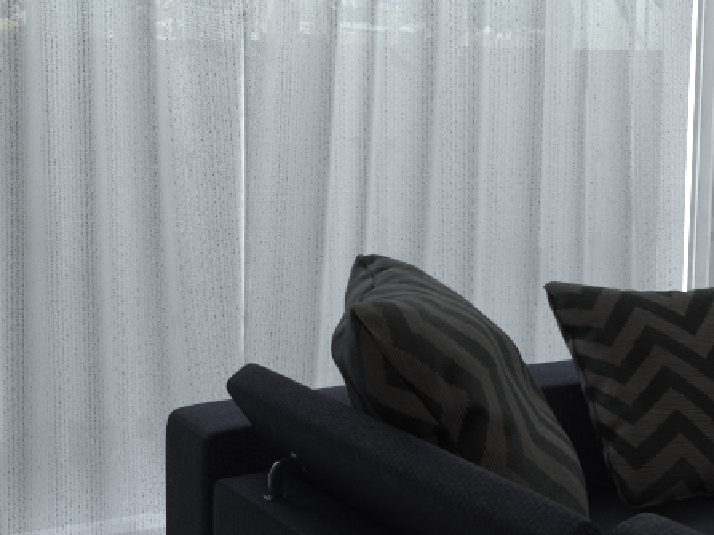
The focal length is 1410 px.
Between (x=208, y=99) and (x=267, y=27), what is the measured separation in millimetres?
186

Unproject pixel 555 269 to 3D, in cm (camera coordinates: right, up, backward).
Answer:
(44, 0, -314)

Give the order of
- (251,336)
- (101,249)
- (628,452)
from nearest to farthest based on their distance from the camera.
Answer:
(628,452)
(101,249)
(251,336)

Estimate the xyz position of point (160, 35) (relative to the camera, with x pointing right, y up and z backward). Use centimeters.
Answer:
(-36, 43, -265)

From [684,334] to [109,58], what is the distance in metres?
1.15

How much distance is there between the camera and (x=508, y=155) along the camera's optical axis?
9.93 feet

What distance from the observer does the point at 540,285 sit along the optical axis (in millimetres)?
3075

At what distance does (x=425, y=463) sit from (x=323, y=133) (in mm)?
1292

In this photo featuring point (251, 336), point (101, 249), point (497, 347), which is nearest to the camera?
point (497, 347)

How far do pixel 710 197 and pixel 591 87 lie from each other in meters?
0.49

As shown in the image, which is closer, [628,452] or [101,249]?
[628,452]

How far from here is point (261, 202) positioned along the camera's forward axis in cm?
277

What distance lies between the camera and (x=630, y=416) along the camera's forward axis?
2.24 metres

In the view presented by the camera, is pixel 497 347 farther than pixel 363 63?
No

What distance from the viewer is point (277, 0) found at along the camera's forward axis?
276 centimetres

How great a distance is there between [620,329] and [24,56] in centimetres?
113

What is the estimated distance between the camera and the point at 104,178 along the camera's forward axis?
2632 millimetres

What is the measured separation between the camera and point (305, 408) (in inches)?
71.9

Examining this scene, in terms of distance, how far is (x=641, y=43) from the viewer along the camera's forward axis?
10.4ft

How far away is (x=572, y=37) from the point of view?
3.05 metres

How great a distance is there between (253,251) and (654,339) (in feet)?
2.75

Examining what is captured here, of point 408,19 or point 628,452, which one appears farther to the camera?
point 408,19

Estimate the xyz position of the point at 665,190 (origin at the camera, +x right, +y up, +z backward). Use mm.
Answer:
(714, 178, -3228)
